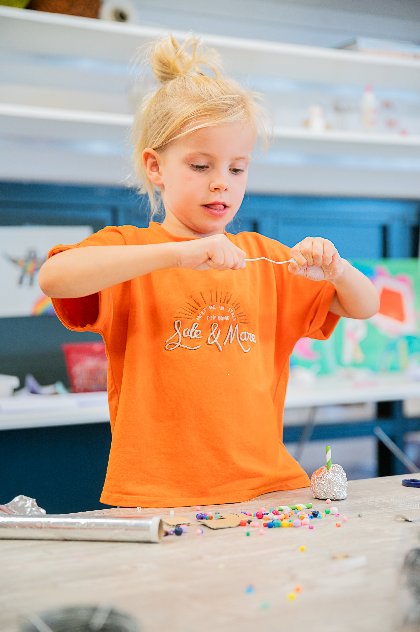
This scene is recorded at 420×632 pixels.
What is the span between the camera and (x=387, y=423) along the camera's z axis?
274 cm

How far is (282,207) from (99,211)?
88cm

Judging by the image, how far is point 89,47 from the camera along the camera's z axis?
2.06 metres

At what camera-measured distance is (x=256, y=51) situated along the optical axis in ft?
7.00

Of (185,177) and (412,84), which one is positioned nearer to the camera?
(185,177)

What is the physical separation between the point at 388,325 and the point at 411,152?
821 mm

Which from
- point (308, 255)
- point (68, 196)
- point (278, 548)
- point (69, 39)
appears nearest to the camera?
point (278, 548)

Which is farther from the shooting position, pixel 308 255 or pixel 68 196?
pixel 68 196

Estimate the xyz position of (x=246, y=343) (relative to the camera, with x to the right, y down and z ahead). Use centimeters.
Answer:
(6, 5, 100)

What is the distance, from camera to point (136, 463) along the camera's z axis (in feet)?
3.02

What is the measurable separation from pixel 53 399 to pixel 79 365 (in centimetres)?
21

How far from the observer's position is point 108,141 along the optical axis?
220cm

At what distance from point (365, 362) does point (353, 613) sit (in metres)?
2.33

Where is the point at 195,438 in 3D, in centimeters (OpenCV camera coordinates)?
(-2, 21, 94)

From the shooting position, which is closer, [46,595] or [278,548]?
[46,595]

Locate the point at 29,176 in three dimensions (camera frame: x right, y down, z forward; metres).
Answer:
(-0.74, -0.57, 2.29)

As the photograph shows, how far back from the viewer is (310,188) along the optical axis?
272cm

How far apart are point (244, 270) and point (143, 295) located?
0.21m

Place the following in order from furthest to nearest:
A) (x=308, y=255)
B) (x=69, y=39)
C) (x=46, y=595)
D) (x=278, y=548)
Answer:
(x=69, y=39) → (x=308, y=255) → (x=278, y=548) → (x=46, y=595)

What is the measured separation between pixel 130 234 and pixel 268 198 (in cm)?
175

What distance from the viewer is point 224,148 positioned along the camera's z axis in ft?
3.05

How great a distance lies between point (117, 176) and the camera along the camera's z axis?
2.39 m

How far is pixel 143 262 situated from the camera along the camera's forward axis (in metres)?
0.82
